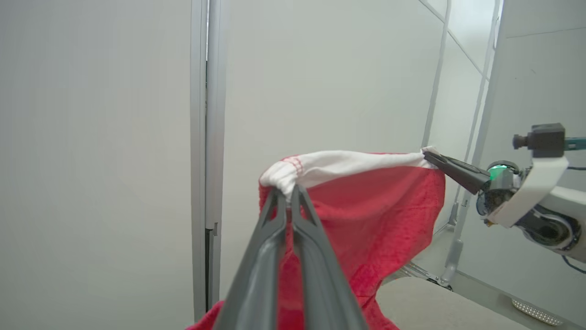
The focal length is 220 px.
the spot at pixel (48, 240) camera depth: 34.4cm
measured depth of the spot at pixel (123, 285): 43.8cm
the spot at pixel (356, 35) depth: 69.1cm
